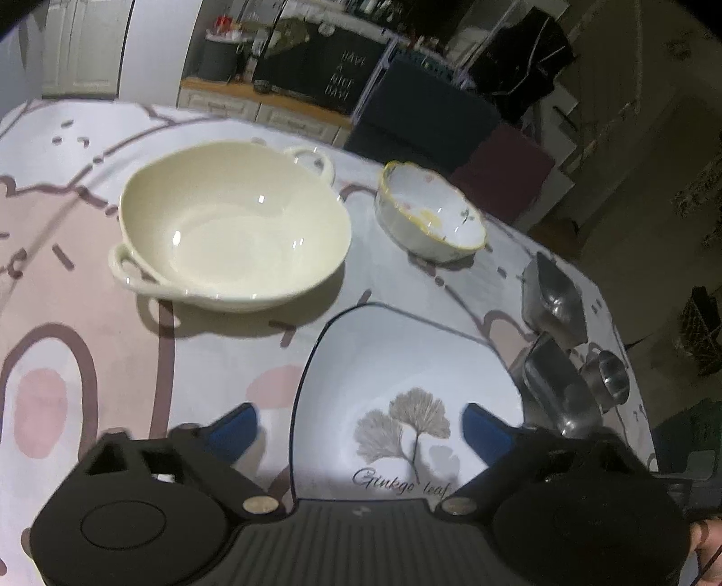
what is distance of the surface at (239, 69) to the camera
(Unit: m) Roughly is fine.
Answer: 1.45 meters
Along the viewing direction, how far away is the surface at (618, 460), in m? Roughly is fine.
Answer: 0.07 meters
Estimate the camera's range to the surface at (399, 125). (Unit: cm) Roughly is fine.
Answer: 93 centimeters
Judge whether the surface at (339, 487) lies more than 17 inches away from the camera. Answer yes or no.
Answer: No
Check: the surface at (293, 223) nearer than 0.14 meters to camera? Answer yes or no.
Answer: No
